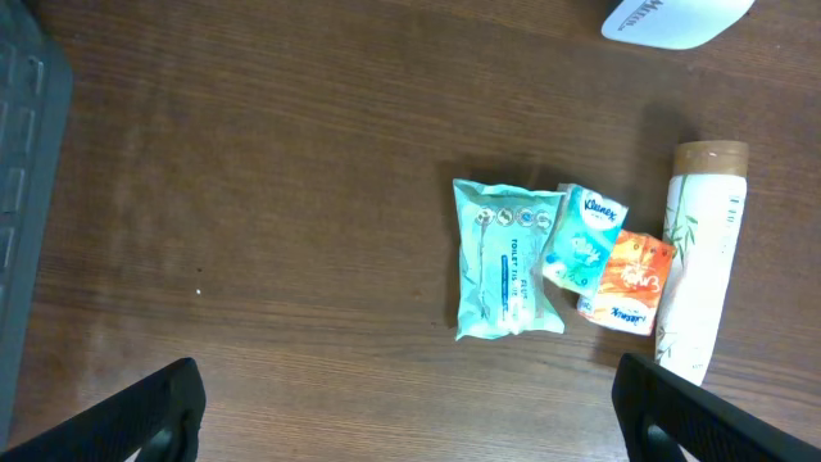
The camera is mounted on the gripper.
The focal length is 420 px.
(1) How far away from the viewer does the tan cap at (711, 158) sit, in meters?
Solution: 0.308
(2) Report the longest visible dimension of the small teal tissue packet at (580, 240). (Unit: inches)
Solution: 3.0
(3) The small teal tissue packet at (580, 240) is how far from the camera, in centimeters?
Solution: 31.2
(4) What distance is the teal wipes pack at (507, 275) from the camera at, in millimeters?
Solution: 310
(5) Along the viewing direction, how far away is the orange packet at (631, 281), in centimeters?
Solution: 32.4
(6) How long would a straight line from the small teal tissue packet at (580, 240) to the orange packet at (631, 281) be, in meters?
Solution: 0.057
